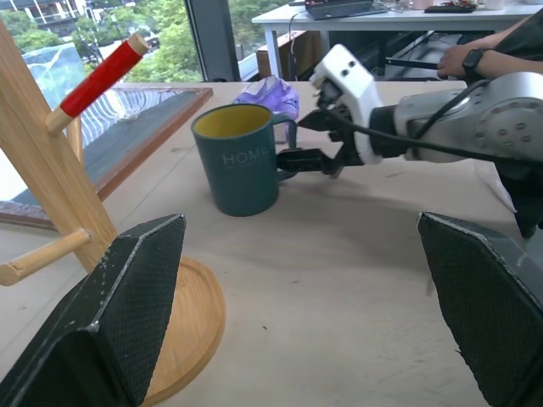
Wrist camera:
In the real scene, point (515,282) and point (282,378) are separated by 180 mm, point to point.
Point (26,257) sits 143 mm from the camera.
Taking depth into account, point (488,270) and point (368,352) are 170 mm apart.
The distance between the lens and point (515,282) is 63 mm.
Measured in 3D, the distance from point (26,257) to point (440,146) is 281 mm.
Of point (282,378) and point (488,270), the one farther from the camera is point (282,378).
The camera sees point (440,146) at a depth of 267 mm.
